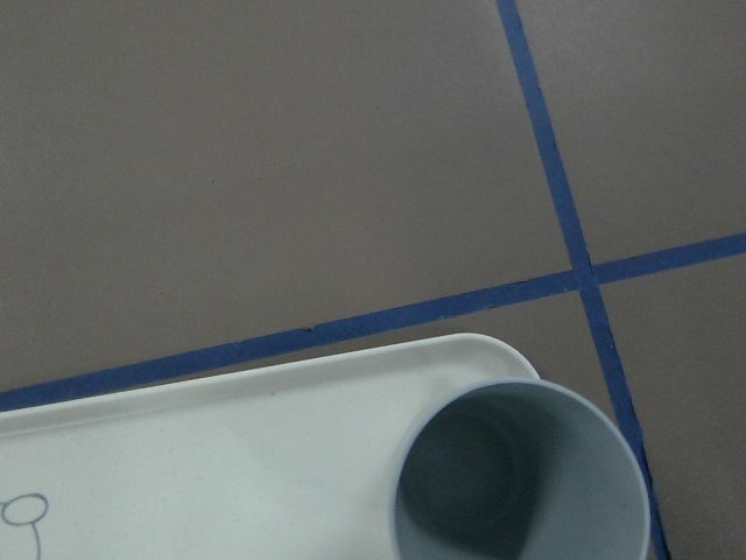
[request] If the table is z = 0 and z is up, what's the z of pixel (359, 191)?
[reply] 0.0 cm
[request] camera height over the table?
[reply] 24.9 cm
